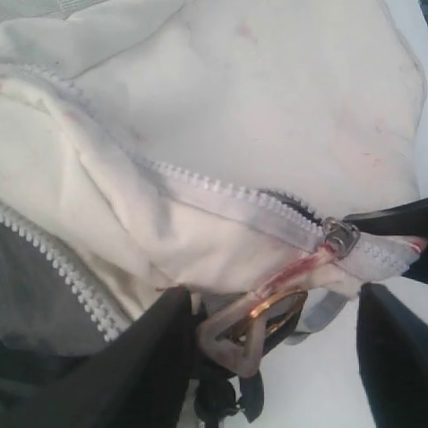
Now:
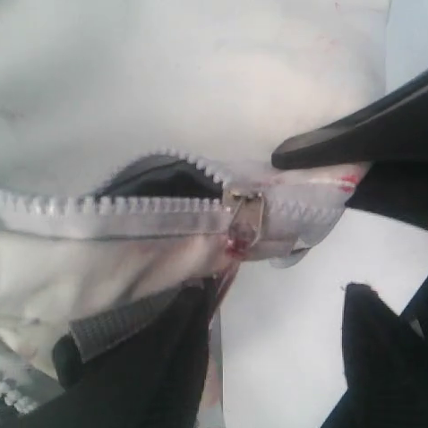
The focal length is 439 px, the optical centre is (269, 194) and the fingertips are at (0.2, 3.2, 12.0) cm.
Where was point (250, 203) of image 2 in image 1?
[345, 233]
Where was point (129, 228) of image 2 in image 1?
[268, 226]
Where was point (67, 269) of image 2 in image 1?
[227, 244]
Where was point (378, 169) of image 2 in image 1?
out of view
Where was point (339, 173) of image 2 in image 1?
[408, 239]
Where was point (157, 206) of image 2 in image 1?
[289, 214]
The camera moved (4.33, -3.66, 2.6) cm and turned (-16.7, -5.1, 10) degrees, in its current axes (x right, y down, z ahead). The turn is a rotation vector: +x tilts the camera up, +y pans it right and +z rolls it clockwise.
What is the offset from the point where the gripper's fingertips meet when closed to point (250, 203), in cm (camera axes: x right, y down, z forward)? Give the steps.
In image 1: (345, 233)
Lens distortion: small
Without the rotation = (345, 233) rotated by (16.7, 5.1, -10) degrees = (383, 86)
Parallax in x = 383 - 250 = 133 px
Pixels from centre = 383 - 269 = 114 px
Depth = (focal length * move right - pixels from centre * move ahead) / parallax = (439 * 4.33 - 114 * 2.6) / 133 = (1900.87 - 296.4) / 133 = 1604.47 / 133 = 12.1 cm
Right of the camera = (x - centre x) * depth / focal length = (250 - 269) * 12.1 / 439 = -0.5 cm
Down from the camera = (y - centre y) * depth / focal length = (203 - 194) * 12.1 / 439 = 0.2 cm
From the fingertips = (right, down, depth) - fingertips = (-0.5, 0.2, 12.1) - (0.2, 3.2, 12.0) = (-0.7, -3.0, 0.1) cm
Is that point where the fingertips would close? no
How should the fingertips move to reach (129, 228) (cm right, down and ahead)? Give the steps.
In image 1: (268, 226)
Lens distortion: small
Without the rotation = (268, 226) rotated by (16.7, 5.1, -10) degrees = (302, 93)
Parallax in x = 302 - 129 = 173 px
Pixels from centre = 302 - 269 = 33 px
Depth = (focal length * move right - pixels from centre * move ahead) / parallax = (439 * 4.33 - 33 * 2.6) / 173 = (1900.87 - 85.8) / 173 = 1815.07 / 173 = 10.5 cm
Right of the camera = (x - centre x) * depth / focal length = (129 - 269) * 10.5 / 439 = -3.3 cm
Down from the camera = (y - centre y) * depth / focal length = (228 - 194) * 10.5 / 439 = 0.8 cm
From the fingertips = (right, down, depth) - fingertips = (-3.3, 0.8, 10.5) - (0.2, 3.2, 12.0) = (-3.5, -2.4, -1.5) cm
Is that point where the fingertips would close? no
